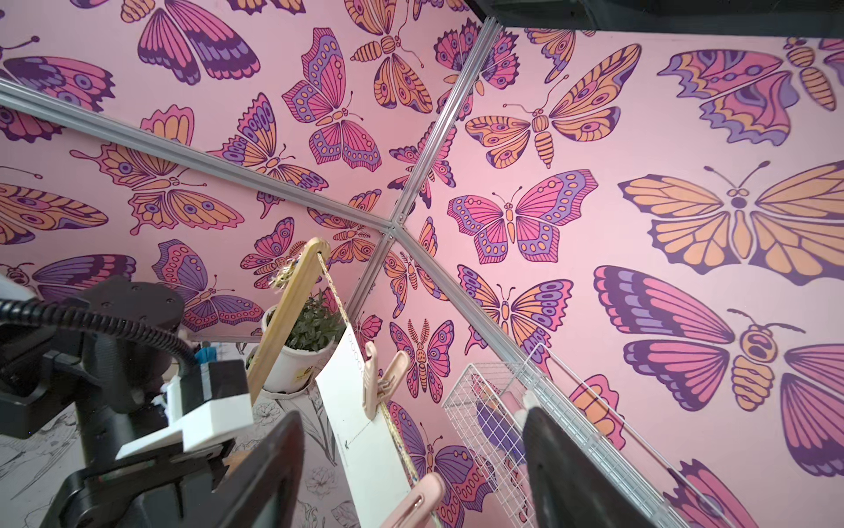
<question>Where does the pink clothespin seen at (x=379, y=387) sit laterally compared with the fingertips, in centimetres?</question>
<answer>Left 2.7cm.</answer>
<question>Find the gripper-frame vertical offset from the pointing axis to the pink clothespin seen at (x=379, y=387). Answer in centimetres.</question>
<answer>Down 8.8cm.</answer>
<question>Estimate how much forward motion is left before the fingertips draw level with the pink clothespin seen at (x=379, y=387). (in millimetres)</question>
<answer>92mm.</answer>
